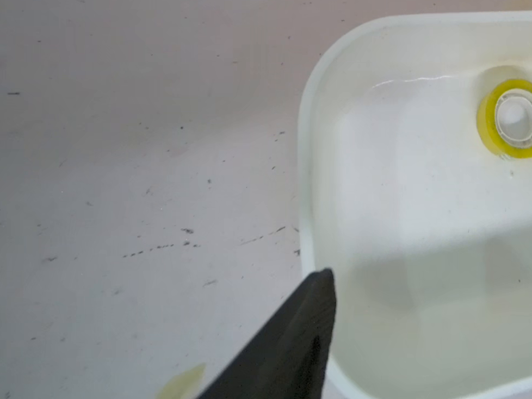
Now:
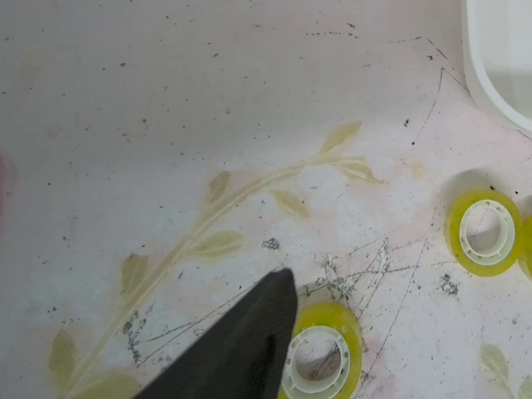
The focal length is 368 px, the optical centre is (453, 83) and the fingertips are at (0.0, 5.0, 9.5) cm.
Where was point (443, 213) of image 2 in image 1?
out of view
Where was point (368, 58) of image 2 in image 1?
[213, 272]
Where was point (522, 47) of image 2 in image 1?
[415, 216]
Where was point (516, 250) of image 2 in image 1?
out of view
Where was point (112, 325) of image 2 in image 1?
out of view
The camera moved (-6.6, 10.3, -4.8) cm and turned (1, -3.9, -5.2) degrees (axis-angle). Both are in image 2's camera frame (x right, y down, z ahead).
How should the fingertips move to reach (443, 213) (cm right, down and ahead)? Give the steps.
Match in image 1: out of view, so can't triangulate
Estimated depth ≈ 24.0 cm
Right of the camera ≈ -0.6 cm
Down from the camera ≈ 8.0 cm
Offset = (right, down, depth) - fingertips = (-0.6, 8.0, 24.0) - (0.0, 5.0, 9.5) = (-0.6, 3.0, 14.5) cm
Would the fingertips close on that exact spot? no
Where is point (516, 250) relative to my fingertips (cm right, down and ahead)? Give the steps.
Match in image 1: out of view, so can't triangulate
Estimated depth ≈ 22.7 cm
Right of the camera ≈ 3.9 cm
Down from the camera ≈ 9.7 cm
Offset = (right, down, depth) - fingertips = (3.9, 9.7, 22.7) - (0.0, 5.0, 9.5) = (3.9, 4.7, 13.2) cm
Would the fingertips close on that exact spot? no
